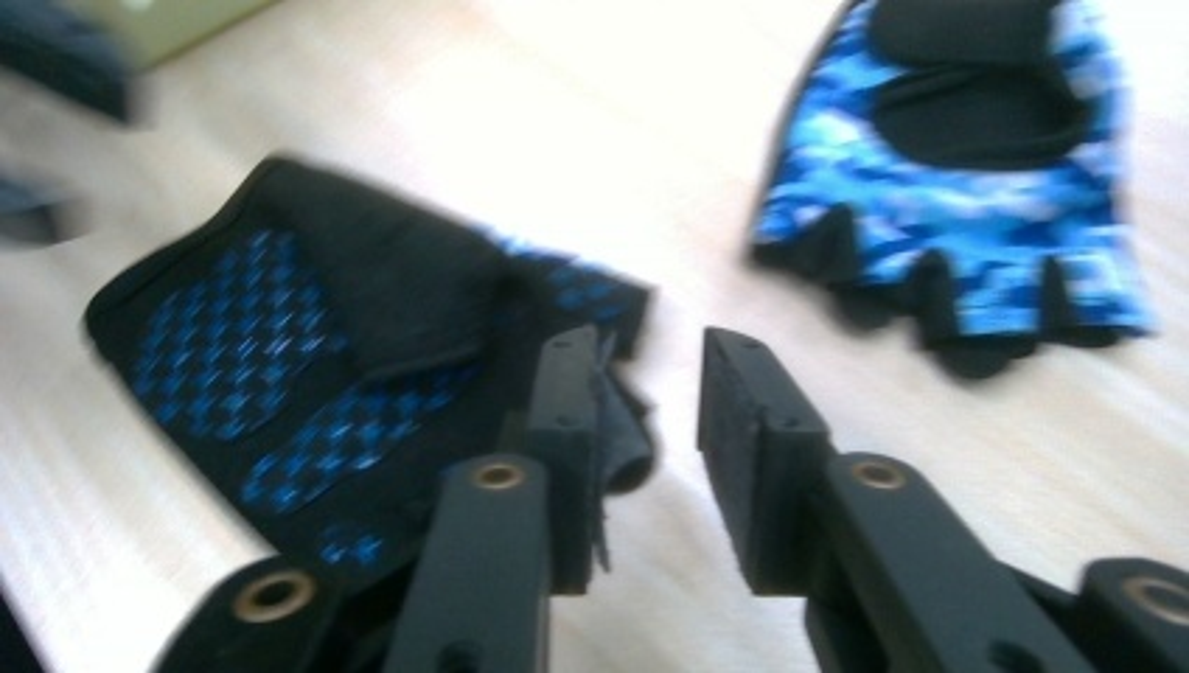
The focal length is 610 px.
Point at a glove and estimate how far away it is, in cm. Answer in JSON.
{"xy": [938, 203], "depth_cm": 15.2}
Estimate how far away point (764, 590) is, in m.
0.08
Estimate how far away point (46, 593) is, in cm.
12.4
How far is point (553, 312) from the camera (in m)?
0.14
